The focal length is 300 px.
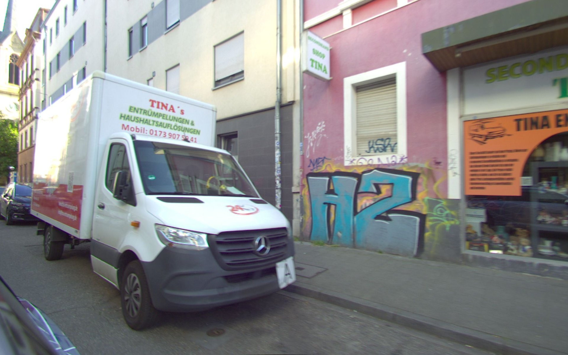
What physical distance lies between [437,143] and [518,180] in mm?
1240

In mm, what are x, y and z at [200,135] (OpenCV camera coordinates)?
(-1461, -739, 5458)

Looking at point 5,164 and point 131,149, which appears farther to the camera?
point 5,164

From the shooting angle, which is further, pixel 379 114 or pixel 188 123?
pixel 379 114

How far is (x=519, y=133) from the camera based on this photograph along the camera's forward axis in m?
4.37

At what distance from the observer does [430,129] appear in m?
5.15

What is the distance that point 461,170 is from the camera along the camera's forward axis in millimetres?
4843

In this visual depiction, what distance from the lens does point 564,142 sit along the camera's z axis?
13.9ft

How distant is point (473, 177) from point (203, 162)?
4.41 metres

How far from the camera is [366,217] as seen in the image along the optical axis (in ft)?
19.5

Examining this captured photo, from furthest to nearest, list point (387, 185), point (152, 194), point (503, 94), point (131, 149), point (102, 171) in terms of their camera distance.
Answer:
1. point (387, 185)
2. point (503, 94)
3. point (102, 171)
4. point (131, 149)
5. point (152, 194)

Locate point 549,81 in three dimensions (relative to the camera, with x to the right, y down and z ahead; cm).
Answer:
(380, -129, 415)

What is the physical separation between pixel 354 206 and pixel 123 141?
4364 mm

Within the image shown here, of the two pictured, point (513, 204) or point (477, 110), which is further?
point (513, 204)

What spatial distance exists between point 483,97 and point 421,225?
7.40ft

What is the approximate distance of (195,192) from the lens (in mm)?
3587

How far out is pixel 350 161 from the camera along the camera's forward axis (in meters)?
6.16

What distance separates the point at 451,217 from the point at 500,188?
82 centimetres

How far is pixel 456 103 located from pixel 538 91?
102 centimetres

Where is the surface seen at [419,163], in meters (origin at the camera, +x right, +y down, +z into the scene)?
(2.48, -0.23, 5.25)

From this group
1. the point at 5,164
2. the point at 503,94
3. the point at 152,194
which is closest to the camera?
the point at 152,194

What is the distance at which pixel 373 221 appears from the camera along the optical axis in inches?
228

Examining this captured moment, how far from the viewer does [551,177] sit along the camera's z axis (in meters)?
4.38
